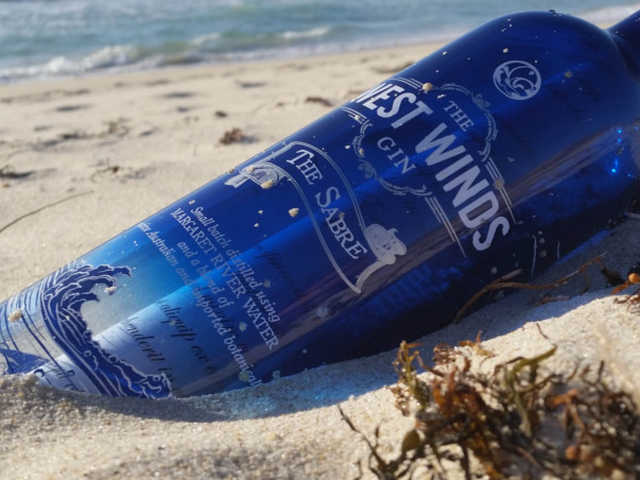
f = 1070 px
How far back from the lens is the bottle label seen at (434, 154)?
261 millimeters
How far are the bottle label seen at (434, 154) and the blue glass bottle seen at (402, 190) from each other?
12 millimeters
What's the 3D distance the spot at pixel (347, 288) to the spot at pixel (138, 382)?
57 millimeters
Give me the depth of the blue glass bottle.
259 millimeters
